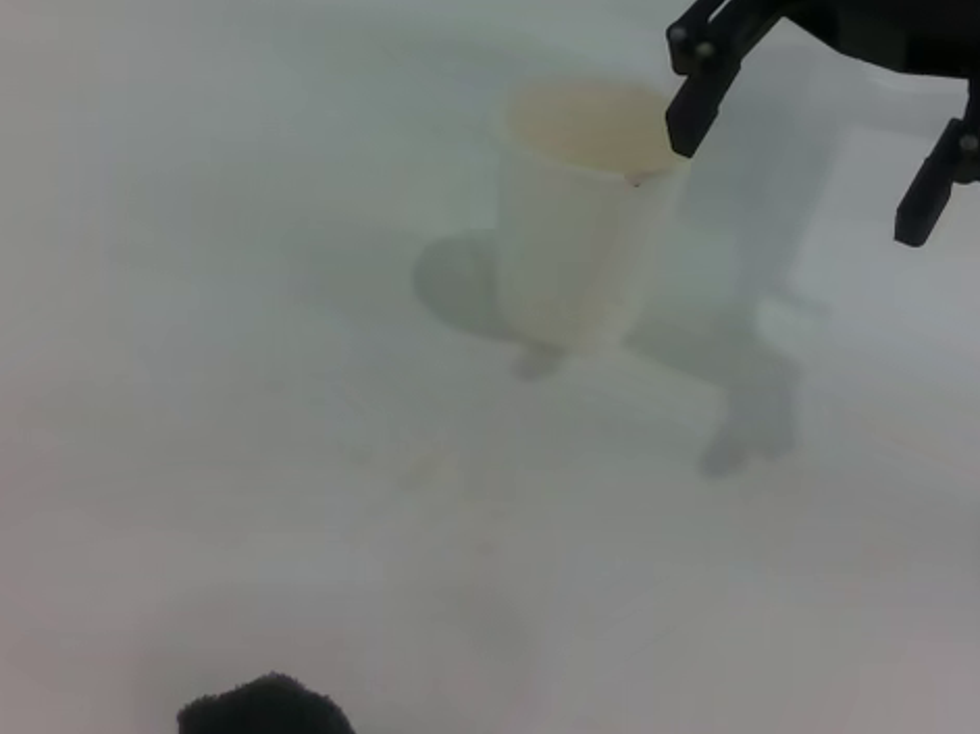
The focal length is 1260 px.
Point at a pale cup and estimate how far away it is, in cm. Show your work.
Location: (587, 225)
Endpoints: (580, 354), (600, 74)
Size in the image = sqrt((600 - 580)**2 + (354 - 74)**2) = 281 px
Physical size ~ 10.0 cm
Depth = focal length * physical size / size in the image = 1260 * 10.0 / 281 = 44.8 cm
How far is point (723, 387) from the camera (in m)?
0.445
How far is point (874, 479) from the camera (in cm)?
41.7
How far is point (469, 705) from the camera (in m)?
0.328
